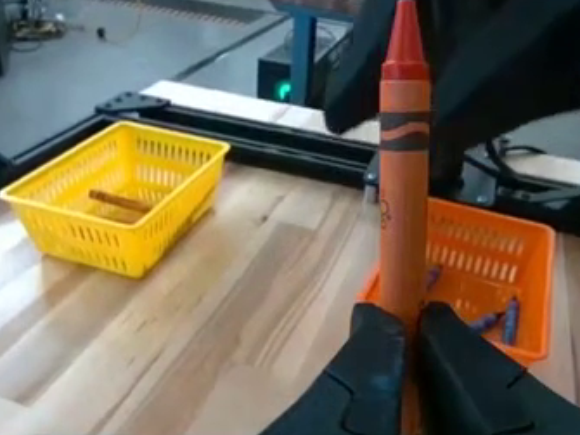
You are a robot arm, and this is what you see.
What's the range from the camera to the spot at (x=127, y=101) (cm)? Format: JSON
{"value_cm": 68.0}
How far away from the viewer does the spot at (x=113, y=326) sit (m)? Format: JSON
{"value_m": 0.393}
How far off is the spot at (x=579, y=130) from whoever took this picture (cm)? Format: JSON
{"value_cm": 289.9}
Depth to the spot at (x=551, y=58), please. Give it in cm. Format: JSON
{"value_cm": 12.9}
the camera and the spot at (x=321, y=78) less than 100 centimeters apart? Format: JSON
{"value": false}
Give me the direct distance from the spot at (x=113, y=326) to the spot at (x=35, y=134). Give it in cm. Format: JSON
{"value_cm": 248.1}
